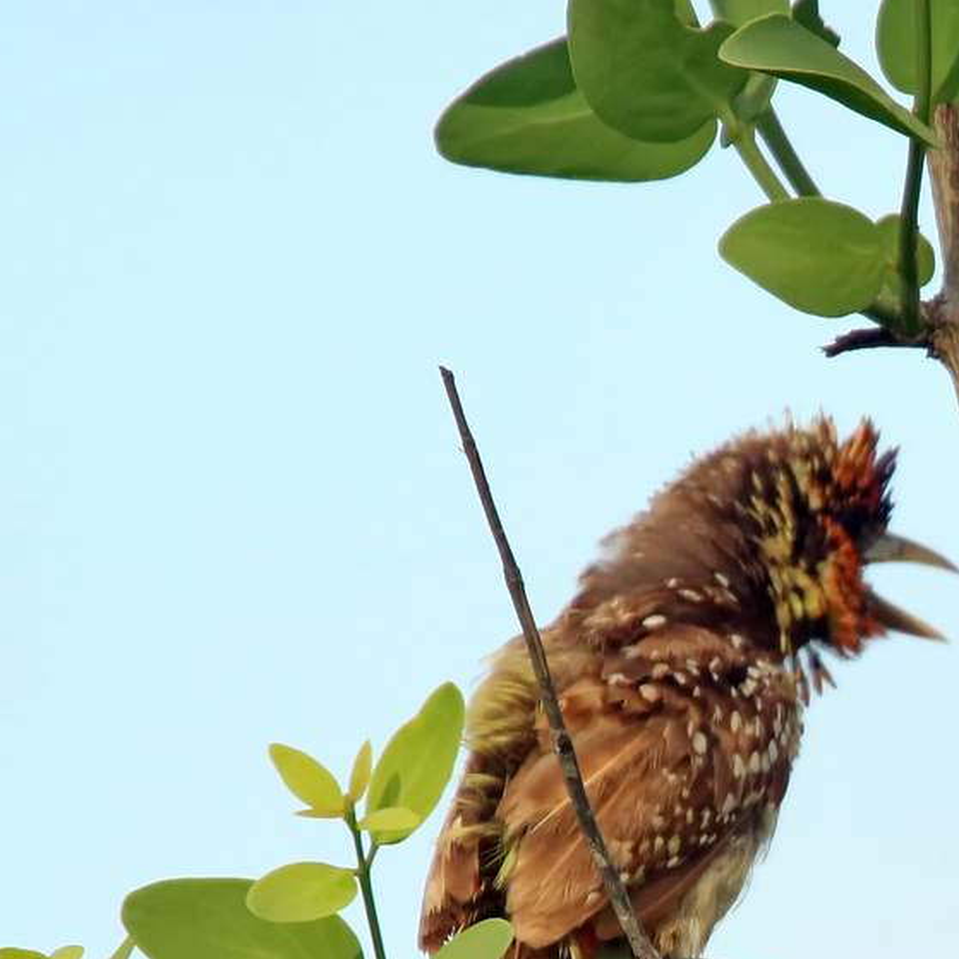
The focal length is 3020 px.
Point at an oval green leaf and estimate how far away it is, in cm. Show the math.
Location: (553, 129)
Edge pixels: (450, 107), (699, 158)
Size in pixels = √((699 - 450)² + (158 - 107)²) = 254 px
True size ≈ 4.4 cm
Depth = focal length × true size / size in pixels = 3020 × 4.4 / 254 = 52.3 cm
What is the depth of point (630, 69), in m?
0.51
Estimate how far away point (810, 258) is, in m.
0.52
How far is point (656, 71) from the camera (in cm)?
51.3
